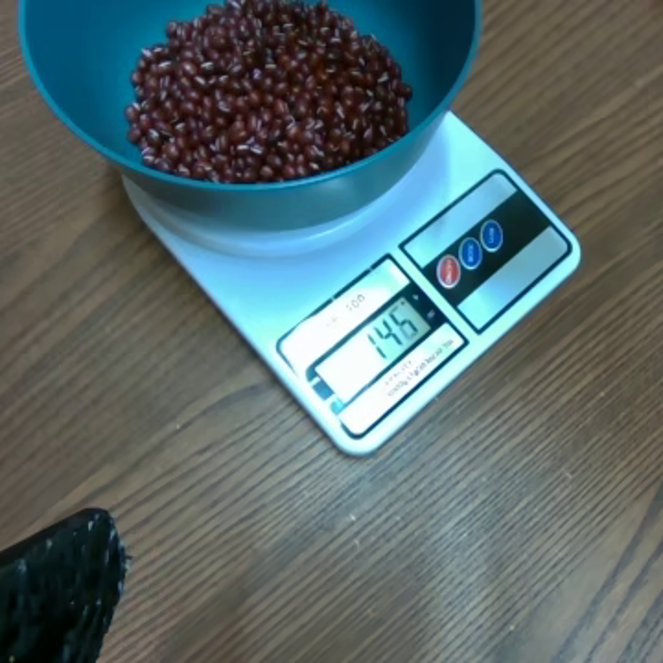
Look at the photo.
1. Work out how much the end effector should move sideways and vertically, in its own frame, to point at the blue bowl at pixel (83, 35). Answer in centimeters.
left: 13.5, up: 7.5
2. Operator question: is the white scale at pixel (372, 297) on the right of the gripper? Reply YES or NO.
NO
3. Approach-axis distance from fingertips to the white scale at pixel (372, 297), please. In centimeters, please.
18.0
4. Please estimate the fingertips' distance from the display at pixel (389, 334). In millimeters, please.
177
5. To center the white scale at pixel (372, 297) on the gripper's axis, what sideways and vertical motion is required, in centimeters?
left: 1.9, down: 3.2
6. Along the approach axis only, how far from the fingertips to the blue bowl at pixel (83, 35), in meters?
0.198
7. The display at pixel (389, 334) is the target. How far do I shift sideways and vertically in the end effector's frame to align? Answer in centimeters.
left: 1.2, down: 4.6
